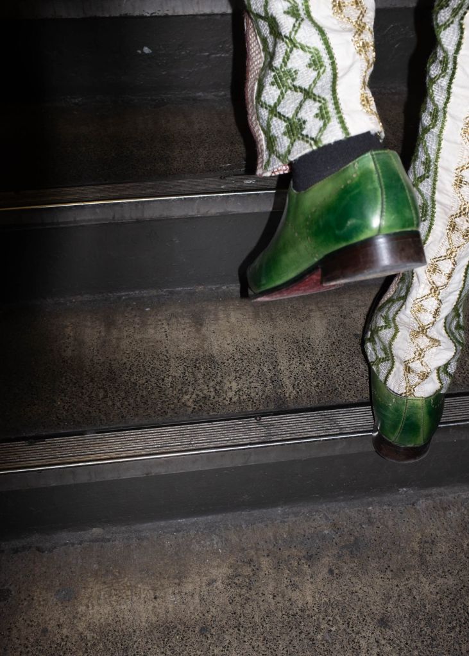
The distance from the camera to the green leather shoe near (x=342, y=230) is 106 cm.
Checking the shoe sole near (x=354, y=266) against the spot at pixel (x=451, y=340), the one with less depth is the shoe sole near (x=354, y=266).
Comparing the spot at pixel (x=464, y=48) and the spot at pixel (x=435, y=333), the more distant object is the spot at pixel (x=435, y=333).
